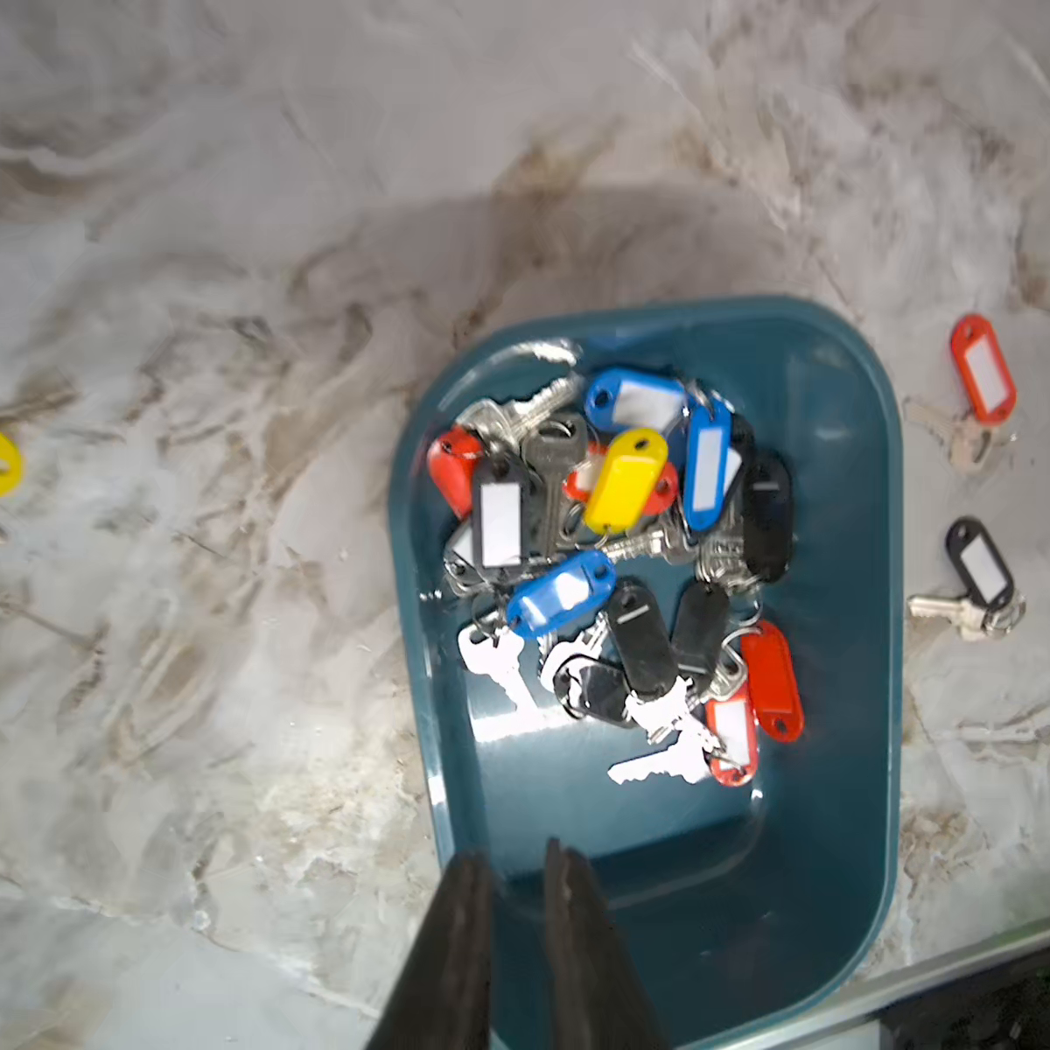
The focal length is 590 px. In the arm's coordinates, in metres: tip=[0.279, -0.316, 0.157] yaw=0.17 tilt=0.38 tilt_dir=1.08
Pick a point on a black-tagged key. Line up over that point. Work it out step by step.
Black-tagged key: pixel (633, 610)
Going straight down, the gripper lands at: (439, 627)
Gap right in the image: about 0.081 m
Gap up in the image: about -0.001 m
Image right, in the arm's axes = (cos(yaw), sin(yaw)) = (cos(0.17), sin(0.17)) = (0.986, 0.169)
Image up, in the arm's axes = (-sin(yaw), cos(yaw)) = (-0.169, 0.986)
Move = gap right * image right + gap up * image up = 0.081 * (0.986, 0.169) + (-0.001) * (-0.169, 0.986) = (0.080, 0.013) m
Target = tip + move = (0.279, -0.316) + (0.080, 0.013) = (0.359, -0.303) m
Length of the move = sqrt(0.080^2 + 0.013^2) = 0.081 m
Lined up before the move (within 0.02 m)? 0.081 >= 0.02, so no
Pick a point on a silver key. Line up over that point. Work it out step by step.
Silver key: pixel (488, 650)
Going straight down, the gripper lands at: (439, 627)
Gap right in the image: about 0.021 m
Gap up in the image: about -0.014 m
Image right, in the arm's axes = (cos(yaw), sin(yaw)) = (cos(0.17), sin(0.17)) = (0.986, 0.169)
Image up, in the arm's axes = (-sin(yaw), cos(yaw)) = (-0.169, 0.986)
Move = gap right * image right + gap up * image up = 0.021 * (0.986, 0.169) + (-0.014) * (-0.169, 0.986) = (0.023, -0.010) m
Target = tip + move = (0.279, -0.316) + (0.023, -0.010) = (0.302, -0.326) m
Length of the move = sqrt(0.023^2 + (-0.010)^2) = 0.025 m
Lined up before the move (within 0.02 m)? 0.025 >= 0.02, so no
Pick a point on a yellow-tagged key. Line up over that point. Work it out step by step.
Yellow-tagged key: pixel (633, 461)
Going straight down, the gripper lands at: (439, 627)
Gap right in the image: about 0.073 m
Gap up in the image: about 0.058 m
Image right, in the arm's axes = (cos(yaw), sin(yaw)) = (cos(0.17), sin(0.17)) = (0.986, 0.169)
Image up, in the arm's axes = (-sin(yaw), cos(yaw)) = (-0.169, 0.986)
Move = gap right * image right + gap up * image up = 0.073 * (0.986, 0.169) + 0.058 * (-0.169, 0.986) = (0.062, 0.070) m
Target = tip + move = (0.279, -0.316) + (0.062, 0.070) = (0.341, -0.246) m
Length of the move = sqrt(0.062^2 + 0.070^2) = 0.094 m
Lined up before the move (within 0.02 m)? 0.094 >= 0.02, so no
